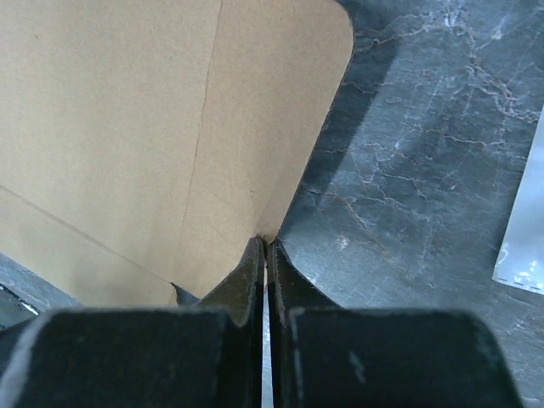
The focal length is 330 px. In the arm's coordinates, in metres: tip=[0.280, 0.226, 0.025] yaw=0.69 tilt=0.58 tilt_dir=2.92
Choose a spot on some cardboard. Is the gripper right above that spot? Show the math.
Cardboard: at (163, 121)
Spot straight below the gripper: (273, 234)
Gap right in the image ≈ -0.055 m
Gap up in the image ≈ 0.050 m
Image right, in the arm's axes = (cos(yaw), sin(yaw)) = (cos(0.69), sin(0.69)) = (0.771, 0.637)
Image up, in the arm's axes = (-sin(yaw), cos(yaw)) = (-0.637, 0.771)
Move = gap right × image right + gap up × image up = -0.055 × (0.771, 0.637) + 0.050 × (-0.637, 0.771) = (-0.074, 0.004) m
Goal = tip + move = (0.280, 0.226) + (-0.074, 0.004) = (0.206, 0.230) m
Distance to move = √((-0.074)² + 0.004²) = 0.074 m
Lined up (within 0.02 m)? 0.074 ≥ 0.02, so no
